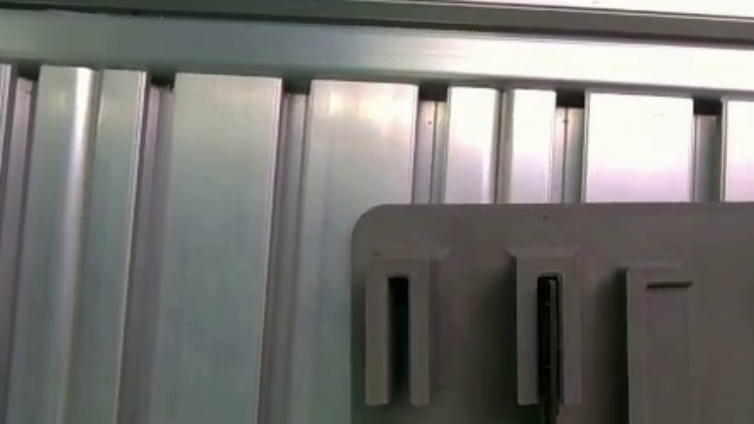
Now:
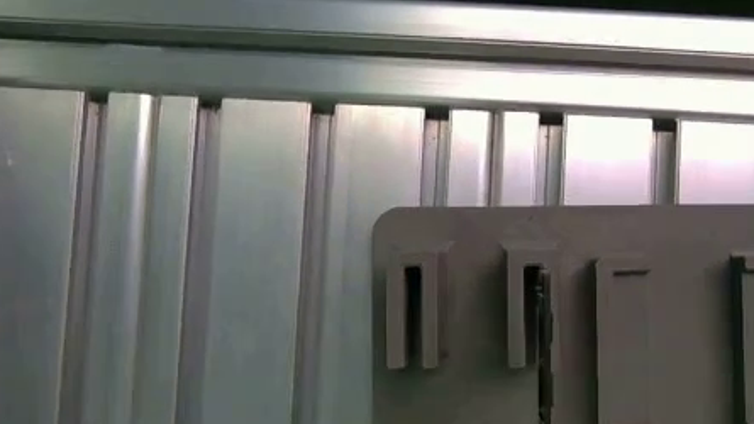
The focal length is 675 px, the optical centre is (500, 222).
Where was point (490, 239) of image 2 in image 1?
[495, 244]
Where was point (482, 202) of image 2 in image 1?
[486, 199]
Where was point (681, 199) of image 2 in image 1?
[728, 195]
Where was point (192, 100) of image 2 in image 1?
[140, 75]
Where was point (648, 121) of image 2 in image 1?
[688, 101]
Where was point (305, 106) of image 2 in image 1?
[276, 81]
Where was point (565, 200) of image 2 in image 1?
[586, 197]
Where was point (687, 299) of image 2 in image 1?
[736, 317]
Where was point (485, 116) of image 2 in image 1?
[491, 95]
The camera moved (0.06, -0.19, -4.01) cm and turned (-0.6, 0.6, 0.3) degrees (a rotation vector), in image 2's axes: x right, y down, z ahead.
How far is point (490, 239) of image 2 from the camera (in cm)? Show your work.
Same point in image 1: (495, 244)
Lens distortion: small
Without the rotation = (495, 244) rotated by (0.6, -0.6, -0.3) degrees = (488, 237)
Parallax in x = 488 - 490 = -2 px, too small to triangulate
Depth ~ 22.4 cm
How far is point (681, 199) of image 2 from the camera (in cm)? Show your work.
Same point in image 1: (728, 195)
Lens distortion: small
Without the rotation = (728, 195) rotated by (0.6, -0.6, -0.3) degrees = (720, 187)
Parallax in x = 720 - 681 = 39 px
Pixels from centre = 720 - 500 = 220 px
Depth = (focal length * move right - pixels from centre * move ahead) / parallax = (675 * 0.06 - 220 * (-4.01)) / 39 = (40.5 - (-882.2)) / 39 = 922.7 / 39 = 23.7 cm
